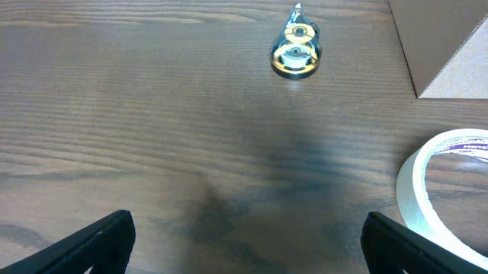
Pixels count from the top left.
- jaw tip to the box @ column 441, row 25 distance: 19.3 centimeters
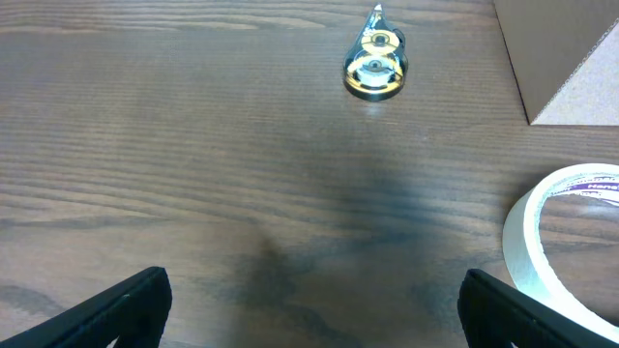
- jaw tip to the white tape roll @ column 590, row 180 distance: 17.0 centimeters
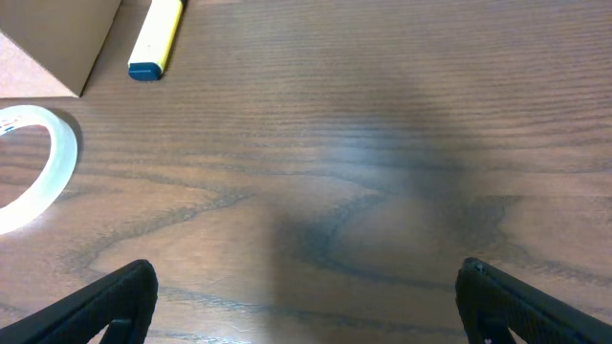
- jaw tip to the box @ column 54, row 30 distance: 25.6 centimeters
